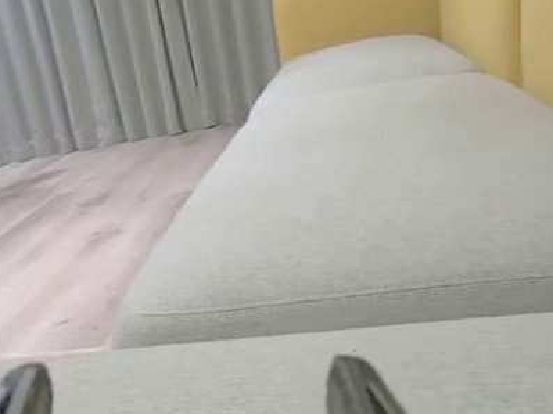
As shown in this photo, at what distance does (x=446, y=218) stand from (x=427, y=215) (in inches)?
0.75

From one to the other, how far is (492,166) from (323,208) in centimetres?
18.6

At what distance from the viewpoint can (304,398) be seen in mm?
351

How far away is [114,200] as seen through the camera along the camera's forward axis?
2575mm

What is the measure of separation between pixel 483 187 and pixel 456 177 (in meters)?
0.044

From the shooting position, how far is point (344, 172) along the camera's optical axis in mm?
824

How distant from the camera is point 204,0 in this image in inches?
143.72

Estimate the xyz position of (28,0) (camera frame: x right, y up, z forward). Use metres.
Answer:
(-1.305, 1.079, 3.685)

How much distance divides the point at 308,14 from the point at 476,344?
8.502 ft

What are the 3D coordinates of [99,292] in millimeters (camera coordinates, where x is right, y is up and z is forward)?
(-436, -209, 1648)

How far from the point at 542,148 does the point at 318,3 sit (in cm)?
211.7

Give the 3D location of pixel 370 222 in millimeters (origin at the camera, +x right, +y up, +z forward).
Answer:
(88, -17, 673)

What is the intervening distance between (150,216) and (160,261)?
1563 mm

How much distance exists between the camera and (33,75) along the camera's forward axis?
3.784 meters

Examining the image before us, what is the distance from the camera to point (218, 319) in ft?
1.992

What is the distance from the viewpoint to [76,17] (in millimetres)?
3699

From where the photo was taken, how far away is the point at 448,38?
245.9 cm

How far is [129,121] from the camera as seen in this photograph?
150.77 inches
